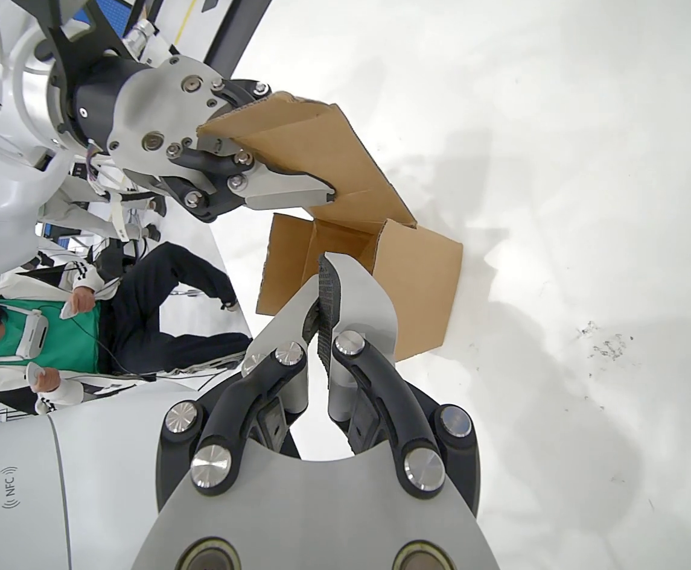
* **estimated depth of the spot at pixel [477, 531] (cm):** 5
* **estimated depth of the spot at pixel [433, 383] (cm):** 24
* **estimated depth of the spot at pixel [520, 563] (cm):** 19
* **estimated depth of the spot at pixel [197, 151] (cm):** 13
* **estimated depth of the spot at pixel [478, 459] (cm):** 7
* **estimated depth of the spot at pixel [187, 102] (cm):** 14
